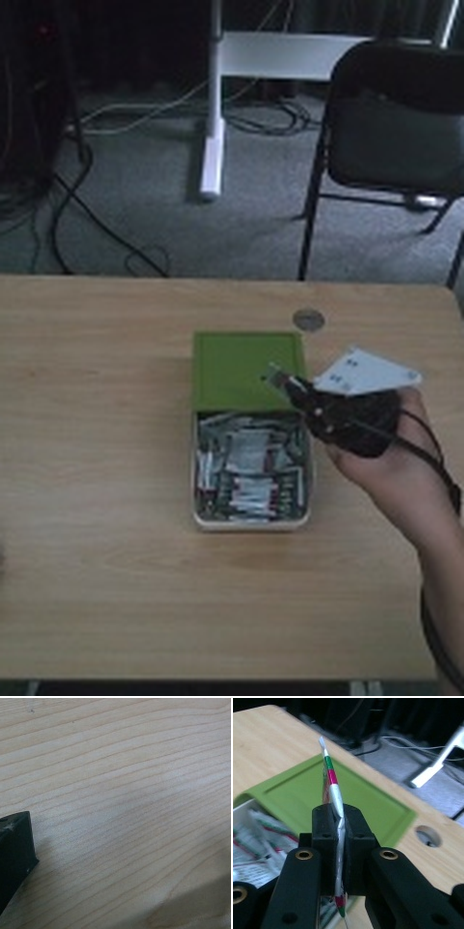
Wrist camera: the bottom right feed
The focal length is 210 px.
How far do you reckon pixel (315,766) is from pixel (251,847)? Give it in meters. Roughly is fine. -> About 0.12 meters apart.
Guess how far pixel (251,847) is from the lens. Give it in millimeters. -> Its depth is about 208 millimeters.
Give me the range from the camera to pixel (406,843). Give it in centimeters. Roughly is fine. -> Close to 39 centimeters.
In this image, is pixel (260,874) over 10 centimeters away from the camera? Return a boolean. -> True
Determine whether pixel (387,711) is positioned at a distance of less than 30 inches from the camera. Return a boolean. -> False
